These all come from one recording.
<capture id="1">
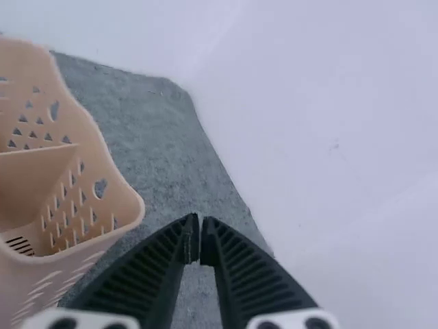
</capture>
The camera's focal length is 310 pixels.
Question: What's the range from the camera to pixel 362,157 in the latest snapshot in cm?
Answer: 47

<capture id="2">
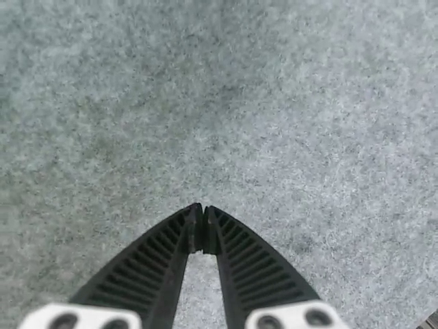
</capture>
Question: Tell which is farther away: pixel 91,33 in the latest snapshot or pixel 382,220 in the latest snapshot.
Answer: pixel 382,220 in the latest snapshot

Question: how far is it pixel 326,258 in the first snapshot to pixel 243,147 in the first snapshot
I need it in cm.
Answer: 25

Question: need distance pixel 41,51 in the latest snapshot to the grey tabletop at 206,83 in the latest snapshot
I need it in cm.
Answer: 8

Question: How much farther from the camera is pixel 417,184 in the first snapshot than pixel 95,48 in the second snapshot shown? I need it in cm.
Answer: 26

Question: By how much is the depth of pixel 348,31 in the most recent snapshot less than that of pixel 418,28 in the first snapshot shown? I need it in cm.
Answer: 24

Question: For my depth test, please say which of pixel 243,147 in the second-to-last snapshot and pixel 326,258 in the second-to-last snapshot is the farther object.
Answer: pixel 243,147 in the second-to-last snapshot

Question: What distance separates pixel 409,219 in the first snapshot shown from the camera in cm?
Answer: 43

